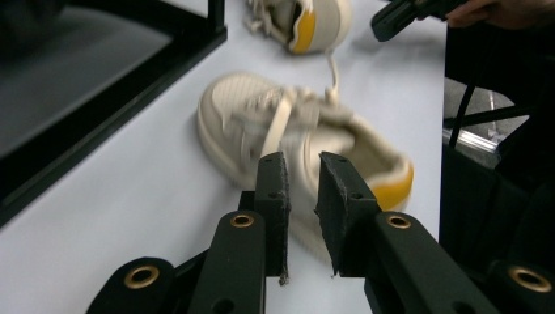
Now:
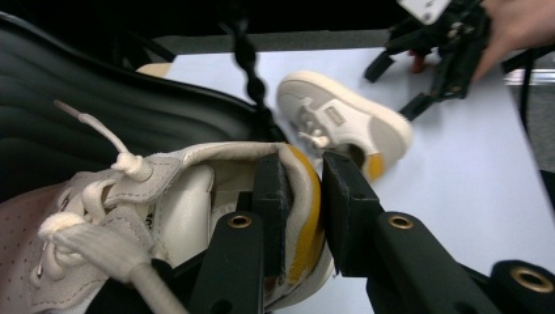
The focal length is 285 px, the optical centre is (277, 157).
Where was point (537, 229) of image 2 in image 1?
[425, 133]
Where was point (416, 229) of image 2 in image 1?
on the gripper
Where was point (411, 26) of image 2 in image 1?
out of view
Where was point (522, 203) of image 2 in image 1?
[422, 115]
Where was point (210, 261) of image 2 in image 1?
on the gripper
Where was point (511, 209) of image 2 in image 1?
[410, 116]
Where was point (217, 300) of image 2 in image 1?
on the gripper
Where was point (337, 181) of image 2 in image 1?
on the gripper
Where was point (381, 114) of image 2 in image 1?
out of view
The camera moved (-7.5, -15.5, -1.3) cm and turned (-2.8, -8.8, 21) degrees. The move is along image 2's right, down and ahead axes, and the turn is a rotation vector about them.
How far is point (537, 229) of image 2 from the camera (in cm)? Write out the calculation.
Same point in image 1: (425, 133)
Lens distortion: small
Without the rotation = (425, 133) rotated by (2.8, 8.8, -21) degrees = (463, 51)
Parallax in y = 51 - 229 = -178 px
Pixels from centre = 51 - 157 = -106 px
Depth = (focal length * move down - pixels from centre * move ahead) / parallax = (285 * (-15.5) - (-106) * (-1.3)) / (-178) = (-4417.5 - 137.8) / (-178) = -4555.3 / (-178) = 25.6 cm
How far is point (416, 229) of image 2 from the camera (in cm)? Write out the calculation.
Same point in image 1: it moves with the camera, so can't triangulate
Estimated depth: about 6.5 cm
